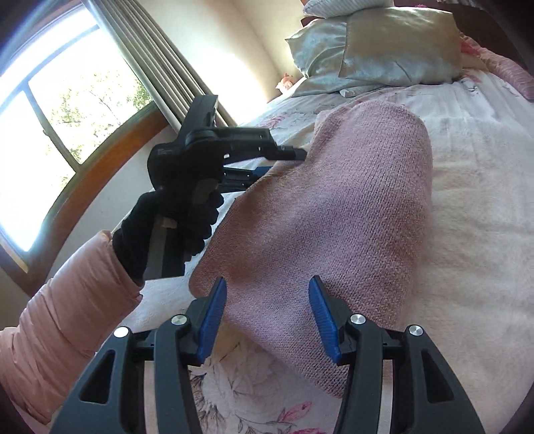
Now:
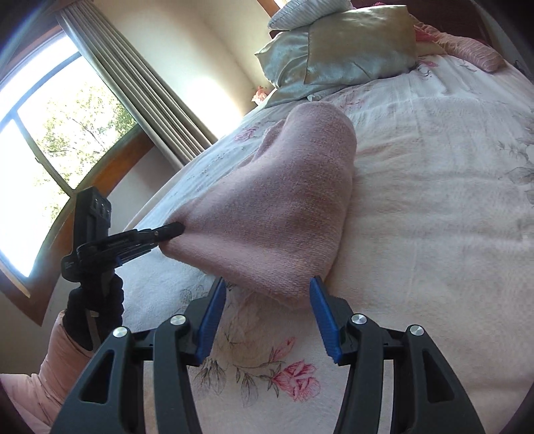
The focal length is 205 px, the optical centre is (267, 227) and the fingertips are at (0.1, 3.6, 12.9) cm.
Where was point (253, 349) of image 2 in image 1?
[260, 404]
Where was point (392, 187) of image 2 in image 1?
[450, 231]
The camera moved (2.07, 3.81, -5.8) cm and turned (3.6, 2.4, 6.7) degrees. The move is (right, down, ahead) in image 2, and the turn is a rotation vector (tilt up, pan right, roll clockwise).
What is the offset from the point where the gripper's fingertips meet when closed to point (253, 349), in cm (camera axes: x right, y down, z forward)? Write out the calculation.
In image 1: (260, 404)
Lens distortion: too large to triangulate
Estimated depth ≈ 17.2 cm
Right of the camera ≈ -1.3 cm
Down from the camera ≈ 11.7 cm
Offset = (right, down, depth) - fingertips = (-1.3, 11.7, 17.2) - (0.1, 3.6, 12.9) = (-1.4, 8.1, 4.3) cm
Between the fingers? no
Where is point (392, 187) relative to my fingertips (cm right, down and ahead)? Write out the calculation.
In image 1: (450, 231)
Lens distortion: too large to triangulate
Estimated depth ≈ 19.7 cm
Right of the camera ≈ 14.2 cm
Down from the camera ≈ -4.5 cm
Offset = (right, down, depth) - fingertips = (14.2, -4.5, 19.7) - (0.1, 3.6, 12.9) = (14.1, -8.1, 6.8) cm
Between the fingers? no
